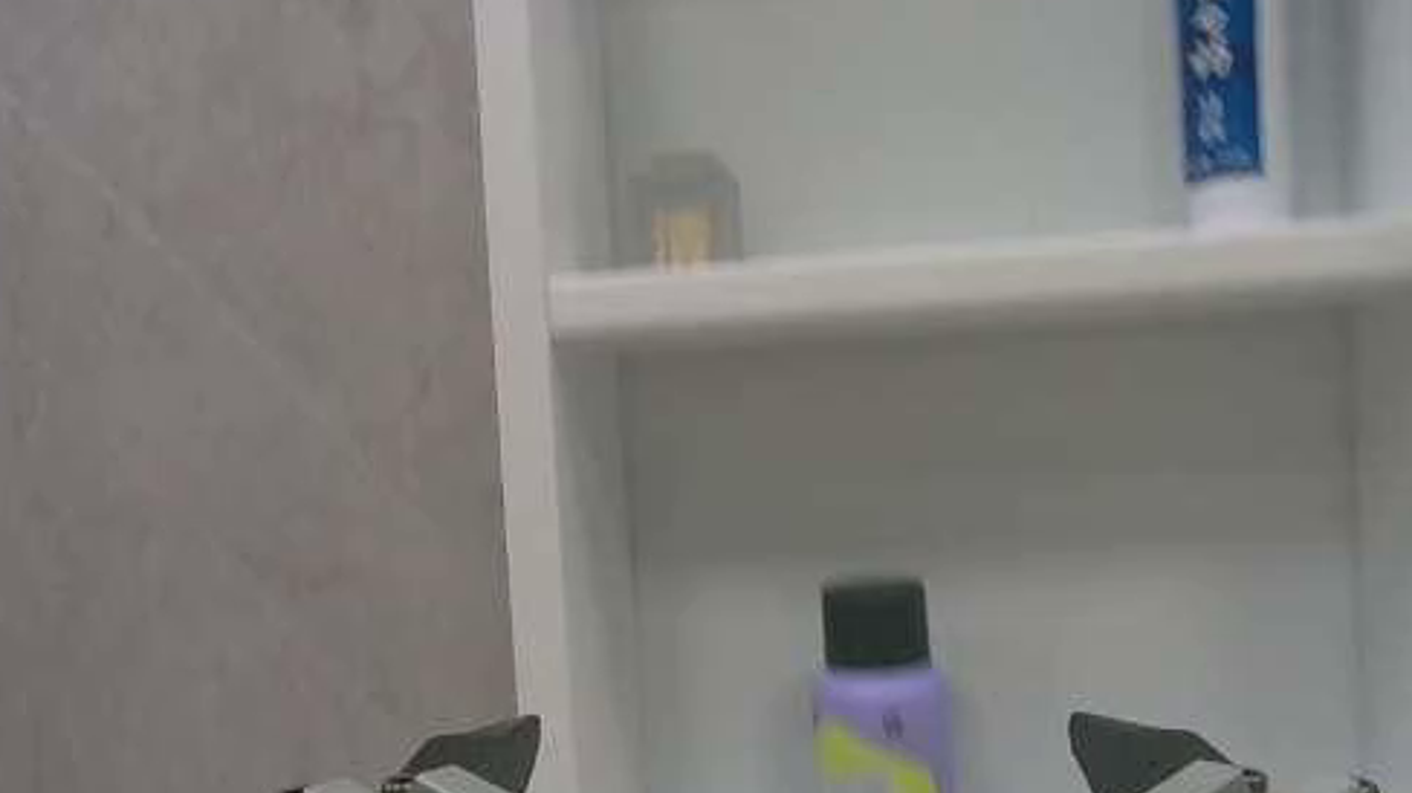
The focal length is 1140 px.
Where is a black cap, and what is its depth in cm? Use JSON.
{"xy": [875, 620], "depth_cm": 35.4}
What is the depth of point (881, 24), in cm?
41.2
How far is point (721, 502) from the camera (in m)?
0.43
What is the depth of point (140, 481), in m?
0.47
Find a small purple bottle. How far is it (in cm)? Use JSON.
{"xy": [881, 698], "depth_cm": 35.2}
